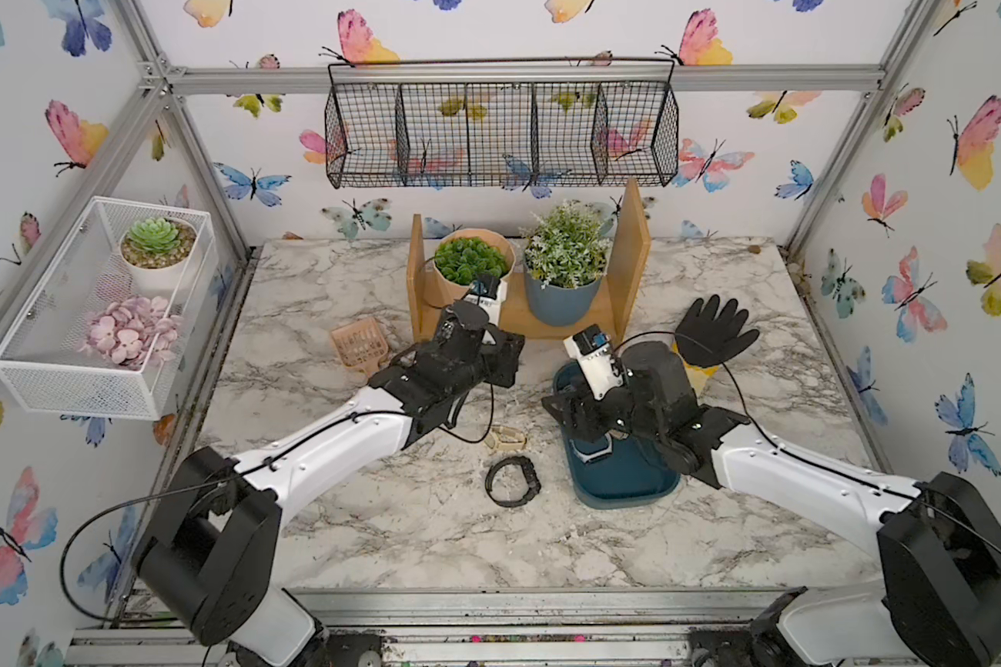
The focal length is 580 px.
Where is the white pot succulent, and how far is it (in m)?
(154, 251), 0.726 m
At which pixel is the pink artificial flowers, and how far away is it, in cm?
(135, 331), 63.5 cm
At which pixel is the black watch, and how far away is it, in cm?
(533, 488), 86.8 cm
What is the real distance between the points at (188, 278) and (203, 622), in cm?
45.2
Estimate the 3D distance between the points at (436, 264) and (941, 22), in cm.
83.5
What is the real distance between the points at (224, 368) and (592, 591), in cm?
72.7
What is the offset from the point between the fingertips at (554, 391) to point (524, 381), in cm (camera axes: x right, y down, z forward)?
-3.4, 0.6, 16.2
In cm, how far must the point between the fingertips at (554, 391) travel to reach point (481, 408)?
18.2
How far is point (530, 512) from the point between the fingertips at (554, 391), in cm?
19.1
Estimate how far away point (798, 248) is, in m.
1.229
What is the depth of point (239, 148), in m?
1.065
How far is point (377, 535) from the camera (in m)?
0.864
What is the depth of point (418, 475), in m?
0.923
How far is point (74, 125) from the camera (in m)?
0.798
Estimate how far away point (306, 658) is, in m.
0.651
